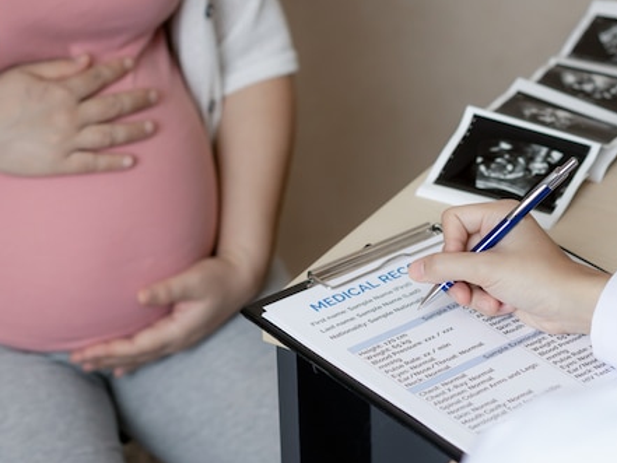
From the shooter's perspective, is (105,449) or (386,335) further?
(105,449)

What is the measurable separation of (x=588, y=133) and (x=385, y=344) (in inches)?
15.4

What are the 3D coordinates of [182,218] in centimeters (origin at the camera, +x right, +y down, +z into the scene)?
(-13, -1, 105)

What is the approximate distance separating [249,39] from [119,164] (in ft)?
0.85

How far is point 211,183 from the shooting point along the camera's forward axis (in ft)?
3.63

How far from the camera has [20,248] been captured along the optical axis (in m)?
0.98

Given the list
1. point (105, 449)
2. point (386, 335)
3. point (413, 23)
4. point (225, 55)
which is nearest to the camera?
point (386, 335)

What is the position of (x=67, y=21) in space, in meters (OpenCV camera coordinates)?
(-0.23, -0.20, 1.01)

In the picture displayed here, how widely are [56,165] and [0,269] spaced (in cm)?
11

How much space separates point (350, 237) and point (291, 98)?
1.24 ft

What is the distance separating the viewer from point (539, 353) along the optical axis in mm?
742

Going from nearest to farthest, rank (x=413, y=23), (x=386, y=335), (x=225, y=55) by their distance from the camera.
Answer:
(x=386, y=335), (x=225, y=55), (x=413, y=23)

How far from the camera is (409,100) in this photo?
67.6 inches

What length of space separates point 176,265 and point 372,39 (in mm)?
749

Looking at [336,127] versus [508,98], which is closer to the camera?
[508,98]

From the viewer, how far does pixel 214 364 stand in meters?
1.08

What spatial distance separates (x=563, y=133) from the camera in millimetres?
999

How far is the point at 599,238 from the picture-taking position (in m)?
0.88

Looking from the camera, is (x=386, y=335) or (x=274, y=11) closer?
(x=386, y=335)

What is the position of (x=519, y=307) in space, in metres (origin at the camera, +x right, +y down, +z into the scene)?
(0.16, 0.06, 0.77)

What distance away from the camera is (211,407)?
3.43 feet

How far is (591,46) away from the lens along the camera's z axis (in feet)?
3.87

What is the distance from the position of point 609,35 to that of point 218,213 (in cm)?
49
